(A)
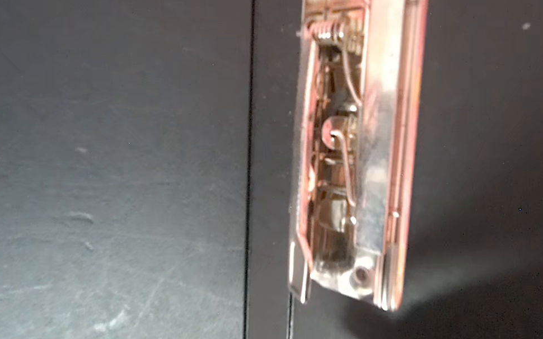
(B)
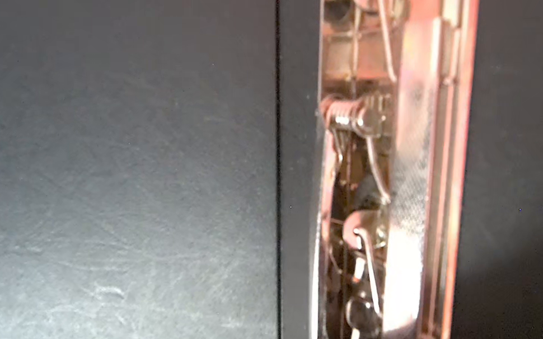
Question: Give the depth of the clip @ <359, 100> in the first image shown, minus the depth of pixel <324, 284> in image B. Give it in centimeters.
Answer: -3.0 centimetres

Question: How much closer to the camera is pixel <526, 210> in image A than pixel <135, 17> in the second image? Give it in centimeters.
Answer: 2.5 centimetres

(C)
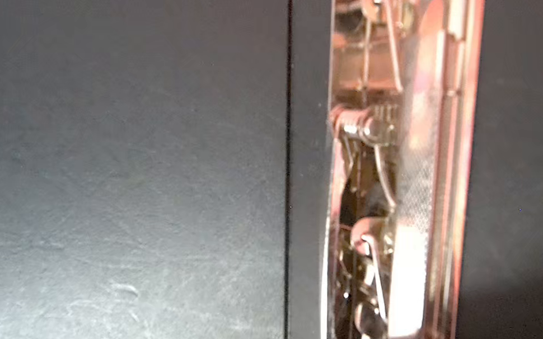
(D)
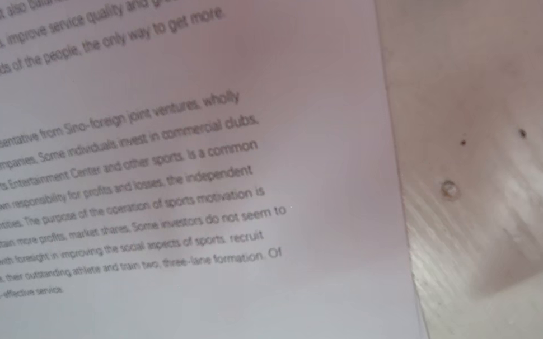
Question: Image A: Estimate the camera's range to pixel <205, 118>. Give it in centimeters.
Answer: 11.1 centimetres

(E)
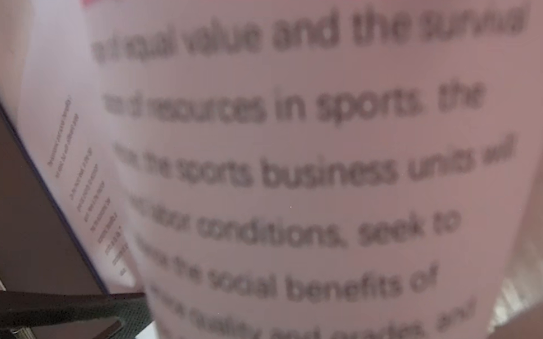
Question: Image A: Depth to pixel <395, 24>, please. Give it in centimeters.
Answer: 8.9 centimetres

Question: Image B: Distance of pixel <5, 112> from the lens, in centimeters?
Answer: 10.5 centimetres

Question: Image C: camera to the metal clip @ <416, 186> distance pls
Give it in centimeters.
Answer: 8.9 centimetres

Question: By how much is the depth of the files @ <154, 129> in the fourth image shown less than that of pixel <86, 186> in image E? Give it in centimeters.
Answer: 7.7 centimetres

